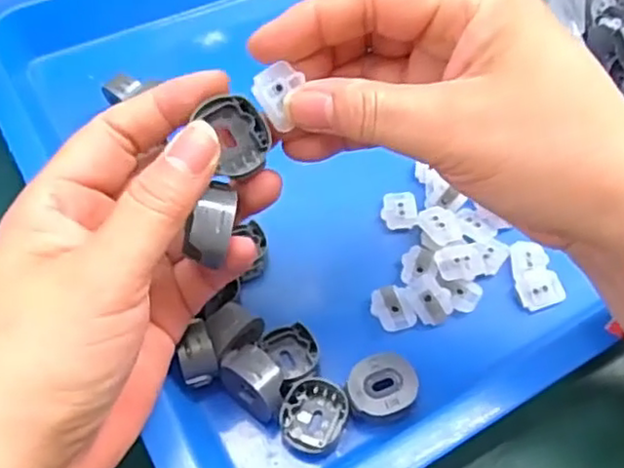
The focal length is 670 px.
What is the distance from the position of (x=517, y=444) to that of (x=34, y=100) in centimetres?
32.5

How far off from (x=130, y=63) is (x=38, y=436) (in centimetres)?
29.5

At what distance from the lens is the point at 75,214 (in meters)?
0.23

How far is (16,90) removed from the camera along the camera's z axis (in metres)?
0.39

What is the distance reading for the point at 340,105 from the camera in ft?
0.73

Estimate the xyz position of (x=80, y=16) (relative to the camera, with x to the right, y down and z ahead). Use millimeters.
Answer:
(-137, -129, 405)

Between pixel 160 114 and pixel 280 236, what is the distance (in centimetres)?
11.2

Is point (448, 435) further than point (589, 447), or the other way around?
point (589, 447)

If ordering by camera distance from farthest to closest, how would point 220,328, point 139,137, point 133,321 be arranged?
point 220,328
point 139,137
point 133,321

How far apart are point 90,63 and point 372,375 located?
0.27 metres

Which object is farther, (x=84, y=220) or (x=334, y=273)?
(x=334, y=273)

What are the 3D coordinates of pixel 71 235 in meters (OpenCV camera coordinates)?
(-0.076, 0.000, 0.217)

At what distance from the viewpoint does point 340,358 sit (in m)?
0.29

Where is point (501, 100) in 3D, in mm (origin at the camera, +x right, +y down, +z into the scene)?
(57, -40, 201)

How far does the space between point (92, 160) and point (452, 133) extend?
12.2 cm

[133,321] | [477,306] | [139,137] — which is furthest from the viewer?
[477,306]

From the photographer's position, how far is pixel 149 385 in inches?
9.33

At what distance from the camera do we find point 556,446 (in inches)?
10.95

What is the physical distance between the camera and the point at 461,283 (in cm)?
31.1

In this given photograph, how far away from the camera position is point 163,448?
0.24 m

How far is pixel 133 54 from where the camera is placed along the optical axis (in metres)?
0.43

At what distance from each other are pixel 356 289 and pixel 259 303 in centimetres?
4.6

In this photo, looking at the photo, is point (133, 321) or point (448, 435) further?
point (448, 435)
